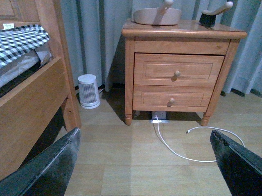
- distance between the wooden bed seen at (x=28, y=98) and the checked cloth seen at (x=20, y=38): 175 millimetres
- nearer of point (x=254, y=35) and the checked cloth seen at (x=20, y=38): The checked cloth seen at (x=20, y=38)
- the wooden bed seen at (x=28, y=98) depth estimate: 433 millimetres
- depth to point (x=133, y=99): 807 millimetres
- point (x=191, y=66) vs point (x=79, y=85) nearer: Point (x=191, y=66)
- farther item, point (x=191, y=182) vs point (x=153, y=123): Point (x=153, y=123)
